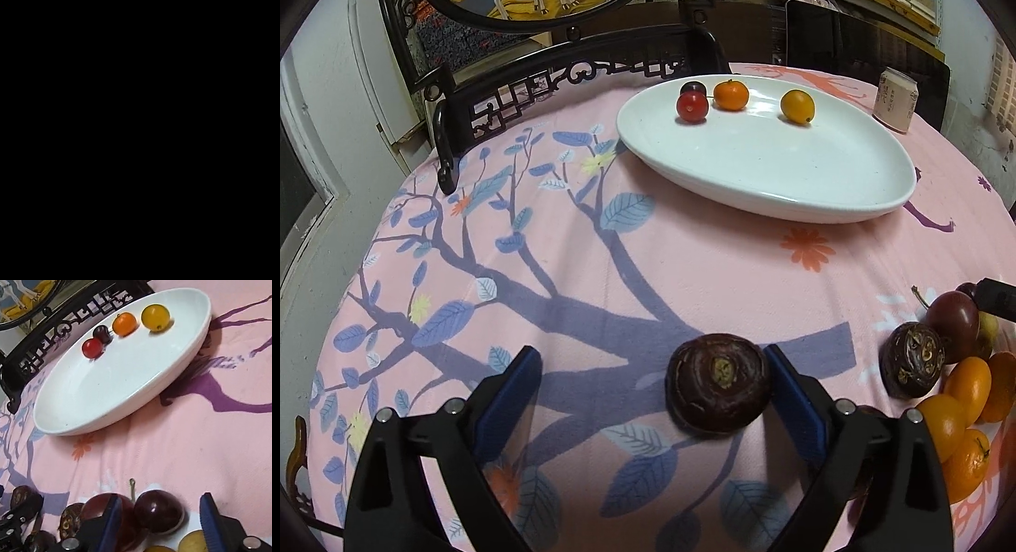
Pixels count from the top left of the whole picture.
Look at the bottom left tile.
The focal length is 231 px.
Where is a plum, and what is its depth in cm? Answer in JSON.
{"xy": [159, 512], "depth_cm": 12.3}
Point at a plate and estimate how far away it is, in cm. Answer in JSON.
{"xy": [75, 392], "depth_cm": 29.4}
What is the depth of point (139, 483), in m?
0.169
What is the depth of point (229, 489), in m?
0.134
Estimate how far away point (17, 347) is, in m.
0.402
